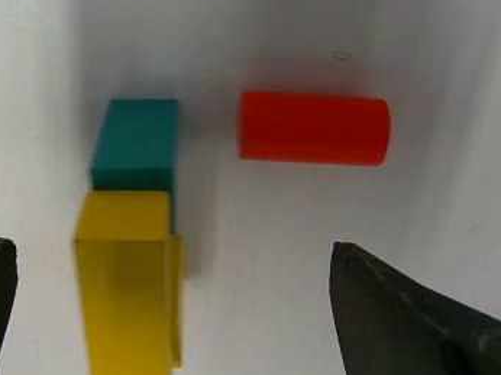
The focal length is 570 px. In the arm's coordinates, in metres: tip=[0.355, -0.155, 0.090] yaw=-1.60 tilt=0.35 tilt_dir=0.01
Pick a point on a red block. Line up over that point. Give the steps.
Red block: pixel (306, 128)
Going straight down, the gripper lands at: (170, 249)
Offset right in the image ≈ 0.044 m
Offset up in the image ≈ 0.011 m
Image right, in the arm's axes = (cos(yaw), sin(yaw)) = (cos(-1.60), sin(-1.60)) = (-0.029, -1.000)
Image up, in the arm's axes = (-sin(yaw), cos(yaw)) = (1.000, -0.029)
Move = offset right * image right + offset up * image up = 0.044 * (-0.029, -1.000) + 0.011 * (1.000, -0.029) = (0.010, -0.044) m
Target = tip + move = (0.355, -0.155) + (0.010, -0.044) = (0.365, -0.199) m
Length of the move = sqrt(0.010^2 + (-0.044)^2) = 0.045 m
Lined up before the move (within 0.02 m)? 0.045 >= 0.02, so no
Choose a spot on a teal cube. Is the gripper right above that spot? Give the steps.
Teal cube: pixel (135, 157)
Going straight down, the gripper lands at: (170, 249)
Offset right in the image ≈ -0.011 m
Offset up in the image ≈ 0.012 m
Image right, in the arm's axes = (cos(yaw), sin(yaw)) = (cos(-1.60), sin(-1.60)) = (-0.029, -1.000)
Image up, in the arm's axes = (-sin(yaw), cos(yaw)) = (1.000, -0.029)
Move = offset right * image right + offset up * image up = -0.011 * (-0.029, -1.000) + 0.012 * (1.000, -0.029) = (0.012, 0.011) m
Target = tip + move = (0.355, -0.155) + (0.012, 0.011) = (0.367, -0.144) m
Length of the move = sqrt(0.012^2 + 0.011^2) = 0.016 m
Lined up (within 0.02 m)? 0.016 < 0.02, so yes
